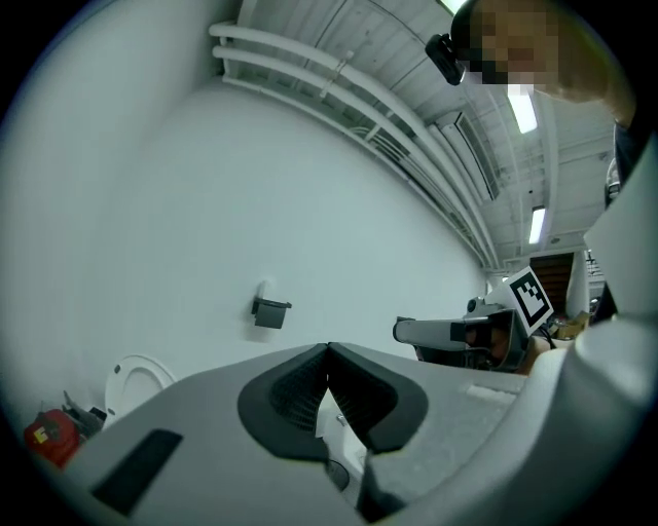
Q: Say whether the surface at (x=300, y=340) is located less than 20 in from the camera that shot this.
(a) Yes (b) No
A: b
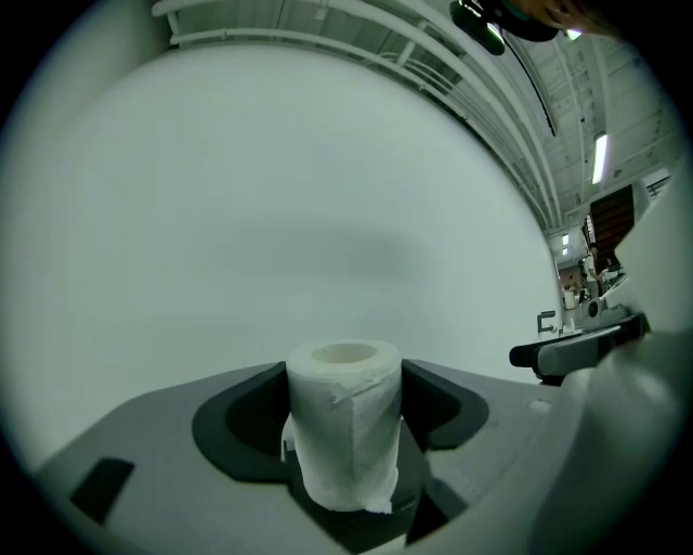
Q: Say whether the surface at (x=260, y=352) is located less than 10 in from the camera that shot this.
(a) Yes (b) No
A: a
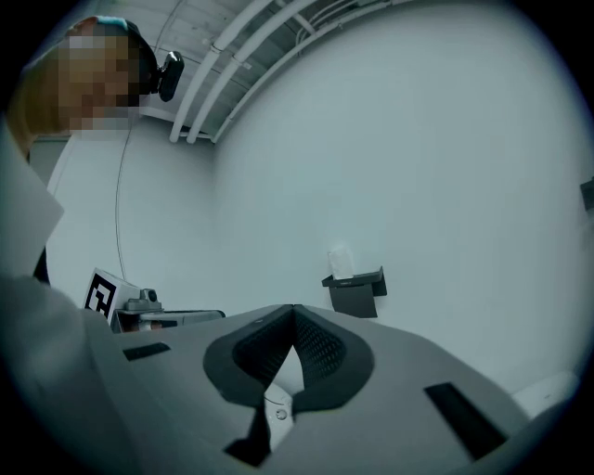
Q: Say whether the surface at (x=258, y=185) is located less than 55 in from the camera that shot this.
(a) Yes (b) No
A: a
